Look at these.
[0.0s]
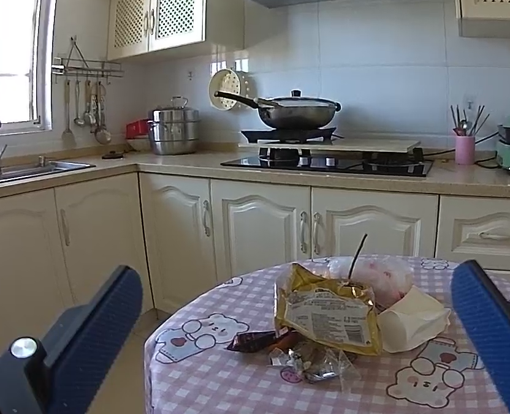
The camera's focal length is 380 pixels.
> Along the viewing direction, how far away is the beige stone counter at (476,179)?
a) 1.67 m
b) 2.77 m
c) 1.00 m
c) 1.00 m
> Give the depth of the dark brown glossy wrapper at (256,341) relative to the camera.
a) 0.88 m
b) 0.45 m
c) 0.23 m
b) 0.45 m
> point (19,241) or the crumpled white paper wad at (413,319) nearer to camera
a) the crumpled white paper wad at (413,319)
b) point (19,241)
a) the crumpled white paper wad at (413,319)
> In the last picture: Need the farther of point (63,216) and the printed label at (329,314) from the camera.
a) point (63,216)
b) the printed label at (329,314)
a) point (63,216)
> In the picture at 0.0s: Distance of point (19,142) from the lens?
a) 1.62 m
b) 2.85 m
a) 1.62 m
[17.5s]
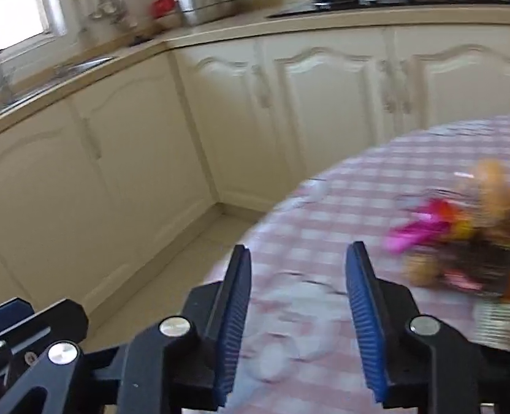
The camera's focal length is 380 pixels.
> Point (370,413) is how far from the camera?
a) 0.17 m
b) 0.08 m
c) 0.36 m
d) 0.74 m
a) 0.17 m
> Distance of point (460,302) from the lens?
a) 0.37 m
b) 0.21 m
b) 0.21 m
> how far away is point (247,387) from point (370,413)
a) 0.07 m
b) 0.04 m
a) 0.07 m
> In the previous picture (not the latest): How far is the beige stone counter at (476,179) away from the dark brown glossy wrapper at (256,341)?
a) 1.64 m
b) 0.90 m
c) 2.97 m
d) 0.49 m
b) 0.90 m
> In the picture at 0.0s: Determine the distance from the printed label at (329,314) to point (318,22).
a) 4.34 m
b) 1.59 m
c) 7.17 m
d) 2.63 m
b) 1.59 m
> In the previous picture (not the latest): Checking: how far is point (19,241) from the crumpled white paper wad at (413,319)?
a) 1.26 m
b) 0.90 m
a) 1.26 m
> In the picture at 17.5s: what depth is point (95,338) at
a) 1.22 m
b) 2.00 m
a) 1.22 m
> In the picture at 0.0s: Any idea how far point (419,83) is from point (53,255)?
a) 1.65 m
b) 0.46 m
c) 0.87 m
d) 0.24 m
a) 1.65 m
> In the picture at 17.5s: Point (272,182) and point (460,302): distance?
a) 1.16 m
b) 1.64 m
a) 1.16 m
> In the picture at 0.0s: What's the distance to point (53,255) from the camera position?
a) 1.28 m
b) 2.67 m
a) 1.28 m
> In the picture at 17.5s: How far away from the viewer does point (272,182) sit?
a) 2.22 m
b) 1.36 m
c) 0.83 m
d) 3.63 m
b) 1.36 m
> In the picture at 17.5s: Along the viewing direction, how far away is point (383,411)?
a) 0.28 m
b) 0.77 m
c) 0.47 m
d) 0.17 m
d) 0.17 m
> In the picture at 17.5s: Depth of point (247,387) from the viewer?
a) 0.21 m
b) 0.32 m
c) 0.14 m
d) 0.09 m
a) 0.21 m
